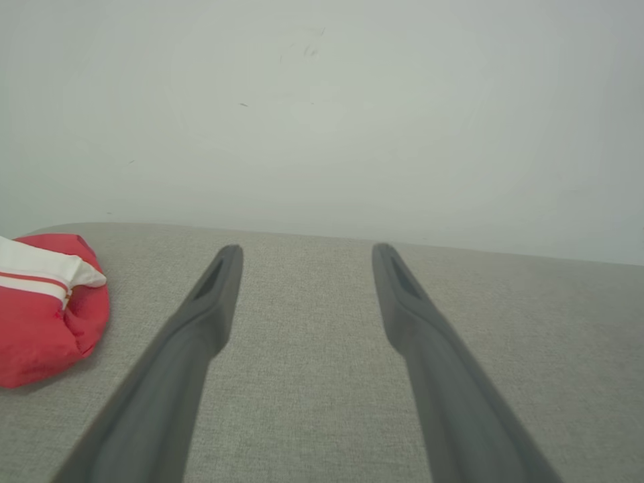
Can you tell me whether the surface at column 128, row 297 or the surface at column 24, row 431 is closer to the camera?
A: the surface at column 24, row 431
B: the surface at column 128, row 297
A: the surface at column 24, row 431
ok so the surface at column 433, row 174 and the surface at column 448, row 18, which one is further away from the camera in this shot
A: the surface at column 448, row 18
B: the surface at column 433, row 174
B: the surface at column 433, row 174
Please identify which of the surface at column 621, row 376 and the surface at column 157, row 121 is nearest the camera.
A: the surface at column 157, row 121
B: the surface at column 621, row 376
B: the surface at column 621, row 376
